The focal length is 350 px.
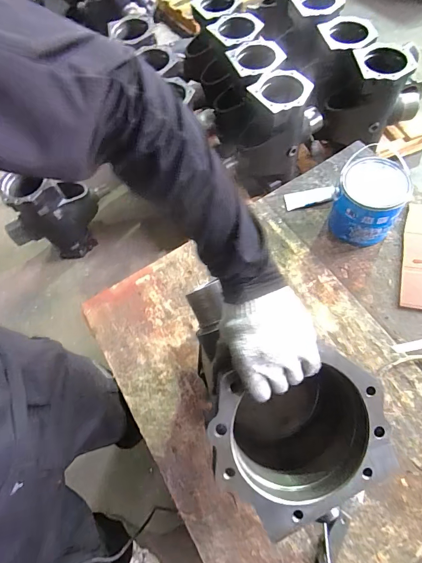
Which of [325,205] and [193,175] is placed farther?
[325,205]

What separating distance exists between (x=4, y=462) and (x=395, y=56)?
1.46 m

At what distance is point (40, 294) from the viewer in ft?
5.19

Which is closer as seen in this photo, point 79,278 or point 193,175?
point 193,175

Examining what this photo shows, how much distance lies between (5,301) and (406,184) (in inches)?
62.77

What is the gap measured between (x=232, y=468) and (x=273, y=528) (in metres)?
0.07

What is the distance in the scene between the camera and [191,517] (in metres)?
0.70

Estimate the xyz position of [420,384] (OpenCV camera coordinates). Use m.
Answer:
(0.450, 0.221, 0.743)

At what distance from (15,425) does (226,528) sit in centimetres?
45.1

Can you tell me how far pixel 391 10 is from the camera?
6.096 ft

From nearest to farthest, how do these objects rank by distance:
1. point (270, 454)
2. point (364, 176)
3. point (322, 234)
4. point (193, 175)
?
point (193, 175) → point (270, 454) → point (364, 176) → point (322, 234)

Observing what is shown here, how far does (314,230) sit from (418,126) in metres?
0.98

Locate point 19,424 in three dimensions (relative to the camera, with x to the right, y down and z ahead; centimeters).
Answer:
(-26.2, 19.4, 49.1)

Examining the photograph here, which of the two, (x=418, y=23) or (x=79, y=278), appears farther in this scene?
(x=418, y=23)

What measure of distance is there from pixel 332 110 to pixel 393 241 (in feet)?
2.02

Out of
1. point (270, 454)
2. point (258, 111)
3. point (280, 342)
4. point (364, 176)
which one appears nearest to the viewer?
point (280, 342)

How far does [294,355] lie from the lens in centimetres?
34.3

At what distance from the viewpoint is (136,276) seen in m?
0.93

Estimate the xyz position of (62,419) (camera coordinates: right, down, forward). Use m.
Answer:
(-0.244, 0.225, 0.587)

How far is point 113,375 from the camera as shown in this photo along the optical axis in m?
0.82

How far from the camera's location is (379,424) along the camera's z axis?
373 millimetres

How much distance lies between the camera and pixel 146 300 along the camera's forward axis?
0.90 meters

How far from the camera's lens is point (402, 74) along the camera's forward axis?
1056 millimetres
